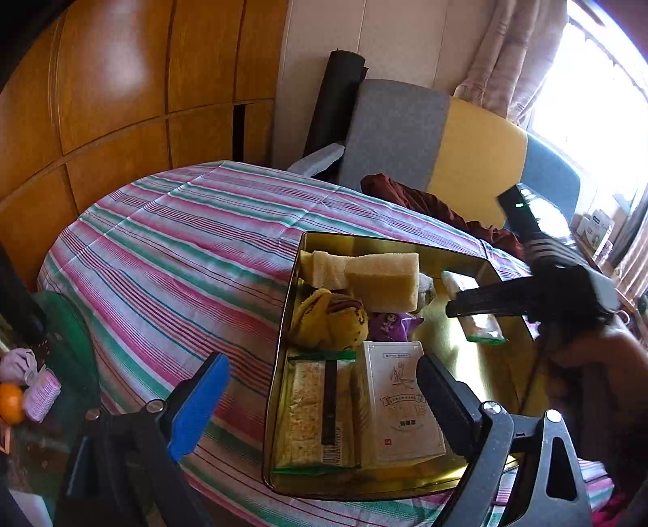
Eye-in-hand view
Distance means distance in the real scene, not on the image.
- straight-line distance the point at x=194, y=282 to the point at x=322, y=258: 17 cm
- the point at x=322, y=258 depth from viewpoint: 25 cm
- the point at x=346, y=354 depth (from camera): 22 cm
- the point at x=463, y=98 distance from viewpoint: 78 cm
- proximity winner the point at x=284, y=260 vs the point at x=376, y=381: the point at x=376, y=381
